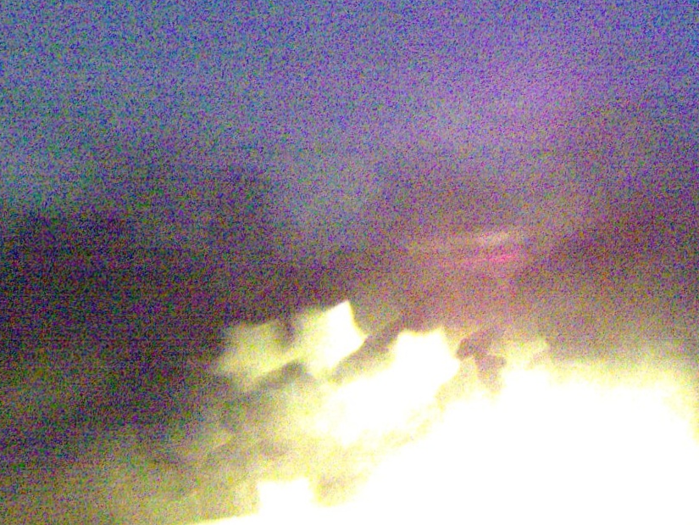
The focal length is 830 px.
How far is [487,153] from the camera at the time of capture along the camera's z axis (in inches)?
644

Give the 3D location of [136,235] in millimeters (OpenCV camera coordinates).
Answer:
(-2678, -313, 11562)

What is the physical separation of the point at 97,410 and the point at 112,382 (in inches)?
20.1

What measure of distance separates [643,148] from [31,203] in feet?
33.3

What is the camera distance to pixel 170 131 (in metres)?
12.2

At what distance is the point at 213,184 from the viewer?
1215 cm

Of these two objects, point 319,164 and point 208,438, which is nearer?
point 208,438

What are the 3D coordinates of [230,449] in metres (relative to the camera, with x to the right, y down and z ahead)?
(-1.19, 1.87, 8.95)

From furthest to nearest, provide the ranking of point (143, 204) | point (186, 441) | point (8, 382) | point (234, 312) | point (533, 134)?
point (533, 134)
point (234, 312)
point (143, 204)
point (8, 382)
point (186, 441)

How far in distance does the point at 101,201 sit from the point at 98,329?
2338 mm

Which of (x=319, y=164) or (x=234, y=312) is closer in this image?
(x=234, y=312)

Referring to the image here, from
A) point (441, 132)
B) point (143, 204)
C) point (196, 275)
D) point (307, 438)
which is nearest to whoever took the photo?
point (307, 438)

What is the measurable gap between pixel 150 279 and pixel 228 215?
1369 mm

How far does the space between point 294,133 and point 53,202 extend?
395 cm

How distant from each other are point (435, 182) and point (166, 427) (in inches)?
281

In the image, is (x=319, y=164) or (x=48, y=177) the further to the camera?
(x=319, y=164)

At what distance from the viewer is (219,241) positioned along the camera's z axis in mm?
12373

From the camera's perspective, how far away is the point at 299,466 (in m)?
8.26

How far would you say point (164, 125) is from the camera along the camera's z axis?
1229 centimetres

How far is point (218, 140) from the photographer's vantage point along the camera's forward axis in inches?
472

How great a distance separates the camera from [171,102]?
12225 mm

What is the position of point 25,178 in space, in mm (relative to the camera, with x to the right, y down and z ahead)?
(-4464, -1110, 12932)

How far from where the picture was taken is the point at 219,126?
12027mm
